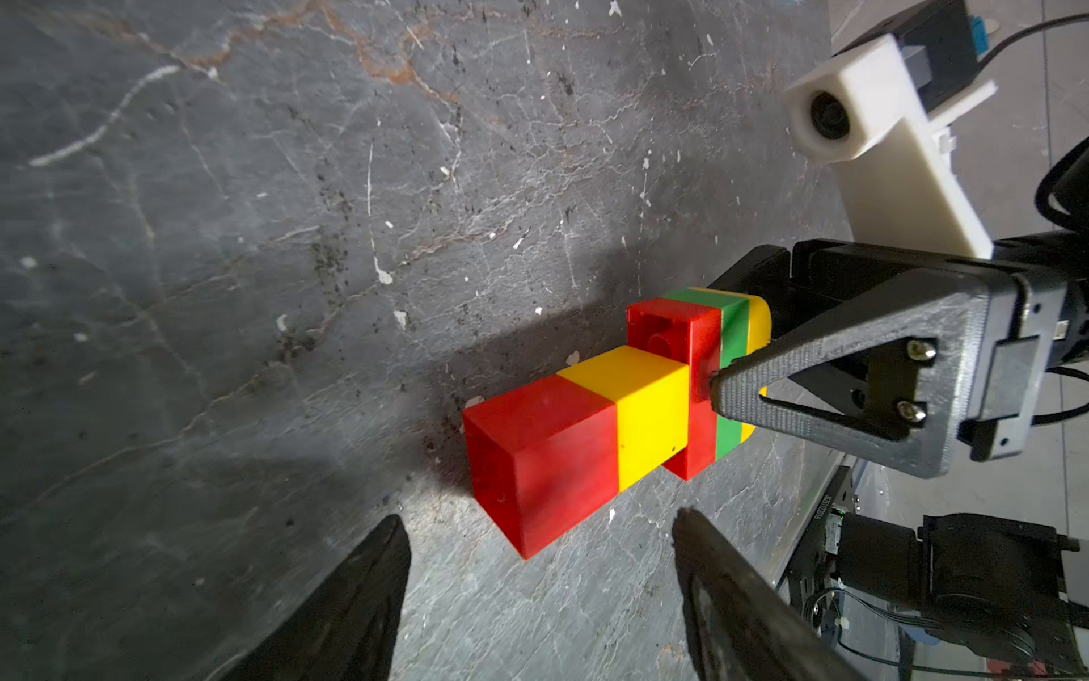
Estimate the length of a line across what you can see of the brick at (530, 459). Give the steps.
Real span ≈ 5.2 cm
Endpoints: (476, 498), (613, 402)
Apparent span = √((613 − 476)² + (498 − 402)²) = 167 px
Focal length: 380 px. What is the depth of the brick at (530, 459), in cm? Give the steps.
Distance from the camera = focal length × real span ÷ apparent span = 380 × 5.2 ÷ 167 = 11.8 cm
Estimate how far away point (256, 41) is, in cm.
9.4
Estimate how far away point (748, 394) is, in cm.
13.1
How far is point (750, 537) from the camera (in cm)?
27.0
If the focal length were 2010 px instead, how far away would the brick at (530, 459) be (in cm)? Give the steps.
Distance from the camera = focal length × real span ÷ apparent span = 2010 × 5.2 ÷ 167 = 62.6 cm
